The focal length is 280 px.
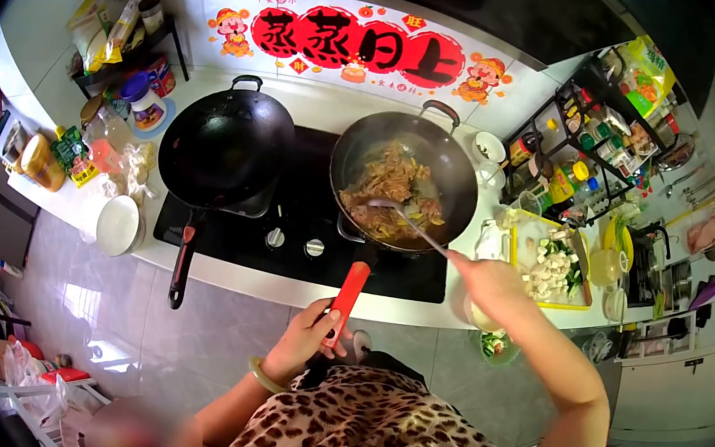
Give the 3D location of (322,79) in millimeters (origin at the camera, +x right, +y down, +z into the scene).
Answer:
(-104, -413, 716)

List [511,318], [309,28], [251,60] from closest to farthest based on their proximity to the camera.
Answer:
[511,318], [309,28], [251,60]

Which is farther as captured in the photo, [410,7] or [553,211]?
[553,211]

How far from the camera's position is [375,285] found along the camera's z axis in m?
0.76

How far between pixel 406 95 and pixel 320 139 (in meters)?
0.35

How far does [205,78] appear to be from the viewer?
724mm

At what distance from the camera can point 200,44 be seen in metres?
0.59

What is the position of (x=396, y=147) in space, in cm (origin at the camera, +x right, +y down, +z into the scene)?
(9.7, -18.6, 65.7)

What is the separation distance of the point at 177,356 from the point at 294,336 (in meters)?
1.33

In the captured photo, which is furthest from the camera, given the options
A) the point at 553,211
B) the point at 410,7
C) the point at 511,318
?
the point at 553,211

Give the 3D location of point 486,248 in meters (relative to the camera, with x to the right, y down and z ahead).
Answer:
(0.349, 0.070, 0.689)

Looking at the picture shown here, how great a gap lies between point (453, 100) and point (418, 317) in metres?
0.60

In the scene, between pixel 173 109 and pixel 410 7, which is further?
pixel 173 109

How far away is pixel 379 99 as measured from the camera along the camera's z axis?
2.461 feet

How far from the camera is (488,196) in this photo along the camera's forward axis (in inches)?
29.24

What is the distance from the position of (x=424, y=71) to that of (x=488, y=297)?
58.5cm

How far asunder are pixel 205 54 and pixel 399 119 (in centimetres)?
64.0

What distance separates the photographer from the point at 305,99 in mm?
754

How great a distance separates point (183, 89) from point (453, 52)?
0.87m

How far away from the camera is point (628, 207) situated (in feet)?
2.77

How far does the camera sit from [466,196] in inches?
22.10

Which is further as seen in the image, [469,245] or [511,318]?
[469,245]

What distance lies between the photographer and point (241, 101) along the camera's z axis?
0.59 meters
